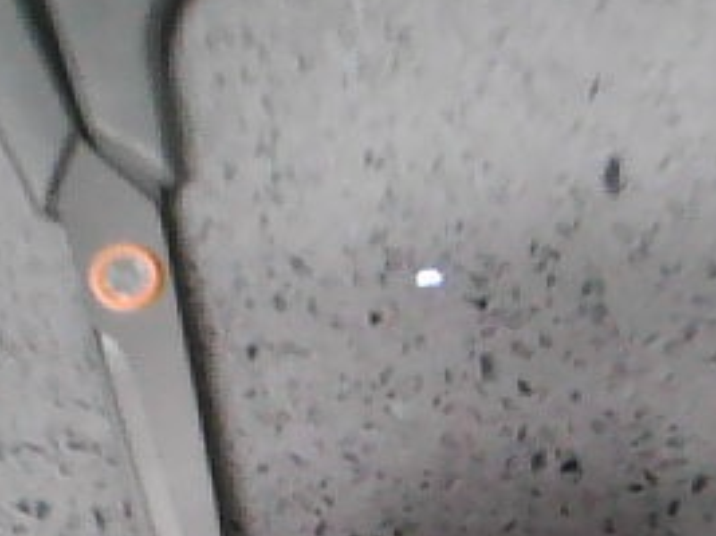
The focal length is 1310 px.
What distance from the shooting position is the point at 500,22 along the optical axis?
0.233m

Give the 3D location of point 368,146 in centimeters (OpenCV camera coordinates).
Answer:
(0.2, -2.1, 22.5)

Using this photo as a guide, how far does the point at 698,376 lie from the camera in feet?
0.706

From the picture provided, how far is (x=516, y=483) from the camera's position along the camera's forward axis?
20.9 cm

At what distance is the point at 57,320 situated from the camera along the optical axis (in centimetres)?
21.4

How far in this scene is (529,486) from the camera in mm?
209

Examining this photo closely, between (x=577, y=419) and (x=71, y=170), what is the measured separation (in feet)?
0.300

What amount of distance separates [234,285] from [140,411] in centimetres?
2.7

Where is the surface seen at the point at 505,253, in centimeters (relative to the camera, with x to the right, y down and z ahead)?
(2.5, -0.2, 22.0)

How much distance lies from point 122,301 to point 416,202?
5.2 centimetres

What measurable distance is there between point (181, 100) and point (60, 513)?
0.072 metres

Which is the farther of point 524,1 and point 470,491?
point 524,1

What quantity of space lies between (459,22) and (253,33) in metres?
0.036

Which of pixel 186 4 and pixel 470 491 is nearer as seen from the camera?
pixel 470 491

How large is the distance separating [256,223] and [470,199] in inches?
1.44

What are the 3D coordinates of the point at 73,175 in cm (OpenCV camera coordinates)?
(-4.6, -1.5, 21.5)

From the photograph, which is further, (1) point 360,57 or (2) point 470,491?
(1) point 360,57

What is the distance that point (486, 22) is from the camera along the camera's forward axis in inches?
9.19

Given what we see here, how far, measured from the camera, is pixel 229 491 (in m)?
0.207

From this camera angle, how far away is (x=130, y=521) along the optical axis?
0.669 ft

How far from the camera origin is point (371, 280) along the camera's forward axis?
0.218 m
